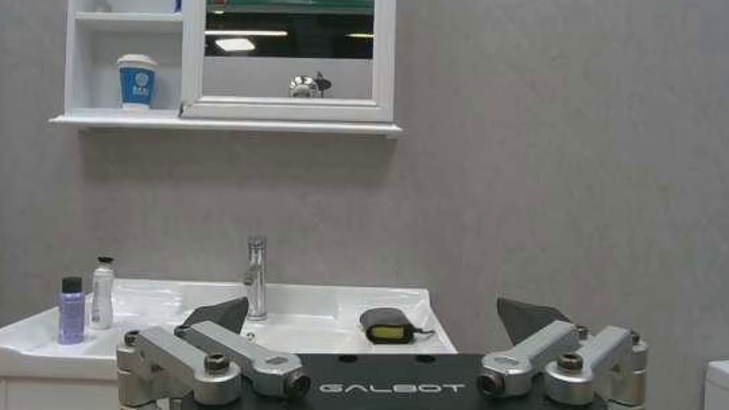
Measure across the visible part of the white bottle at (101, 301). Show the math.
Actual size ≈ 15.1 cm
Opposite edges: (101, 329), (103, 257)
Size in pixels = √((103 - 101)² + (329 - 257)²) = 72 px
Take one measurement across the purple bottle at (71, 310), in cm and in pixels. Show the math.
Actual size ≈ 12.6 cm
Opposite edges: (71, 277), (71, 343)
Size in pixels = 343 - 277 = 66 px
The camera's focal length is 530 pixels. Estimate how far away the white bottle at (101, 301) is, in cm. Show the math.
Distance from the camera = focal length × actual size / size in pixels = 530 × 15.1 / 72 = 111.2 cm
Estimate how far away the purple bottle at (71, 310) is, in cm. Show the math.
Distance from the camera = focal length × actual size / size in pixels = 530 × 12.6 / 66 = 101.2 cm
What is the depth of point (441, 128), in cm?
129.4
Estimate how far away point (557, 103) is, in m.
1.29
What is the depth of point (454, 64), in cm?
129.4
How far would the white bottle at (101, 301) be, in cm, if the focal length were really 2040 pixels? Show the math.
Distance from the camera = focal length × actual size / size in pixels = 2040 × 15.1 / 72 = 427.8 cm
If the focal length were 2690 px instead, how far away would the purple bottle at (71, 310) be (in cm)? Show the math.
Distance from the camera = focal length × actual size / size in pixels = 2690 × 12.6 / 66 = 513.5 cm
